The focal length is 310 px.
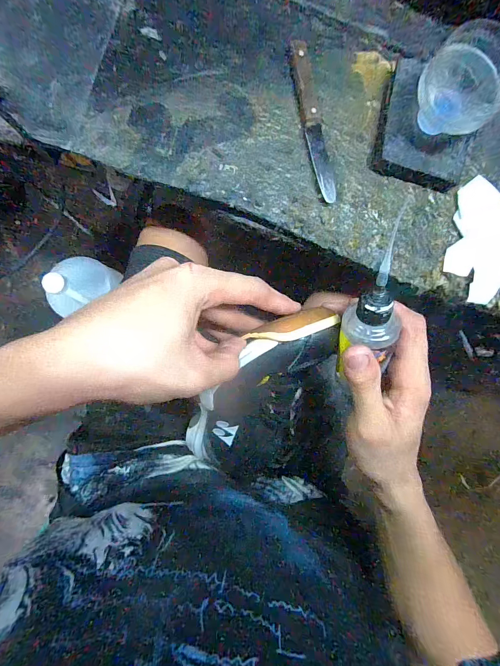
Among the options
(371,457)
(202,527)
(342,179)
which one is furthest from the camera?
(342,179)

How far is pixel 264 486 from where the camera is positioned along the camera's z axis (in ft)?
1.258

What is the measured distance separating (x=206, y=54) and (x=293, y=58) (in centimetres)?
9.0

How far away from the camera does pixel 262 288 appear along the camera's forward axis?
21.2cm

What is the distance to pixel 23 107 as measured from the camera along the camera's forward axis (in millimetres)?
296

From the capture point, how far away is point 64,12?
30.5cm

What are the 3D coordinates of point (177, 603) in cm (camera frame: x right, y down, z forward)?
(-5.1, 19.0, 21.8)

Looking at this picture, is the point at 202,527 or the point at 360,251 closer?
the point at 202,527

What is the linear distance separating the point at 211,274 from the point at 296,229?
0.582 feet

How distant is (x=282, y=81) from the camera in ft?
1.062

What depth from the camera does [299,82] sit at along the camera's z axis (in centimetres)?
32.6

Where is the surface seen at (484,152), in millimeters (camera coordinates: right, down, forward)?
(262, -201, 346)

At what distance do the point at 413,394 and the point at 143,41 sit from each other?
417 millimetres

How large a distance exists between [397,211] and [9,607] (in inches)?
18.27

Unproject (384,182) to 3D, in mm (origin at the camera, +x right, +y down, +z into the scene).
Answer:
(148, -166, 342)

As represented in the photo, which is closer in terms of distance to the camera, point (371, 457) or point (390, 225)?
point (371, 457)

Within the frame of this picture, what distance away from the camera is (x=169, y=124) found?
0.312m

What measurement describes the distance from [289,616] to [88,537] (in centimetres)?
17.7

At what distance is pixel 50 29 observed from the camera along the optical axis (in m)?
0.303

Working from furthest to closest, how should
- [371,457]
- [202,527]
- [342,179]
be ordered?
[342,179], [202,527], [371,457]

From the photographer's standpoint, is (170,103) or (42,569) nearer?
(42,569)

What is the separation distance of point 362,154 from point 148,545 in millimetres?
441

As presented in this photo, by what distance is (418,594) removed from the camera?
0.813 ft
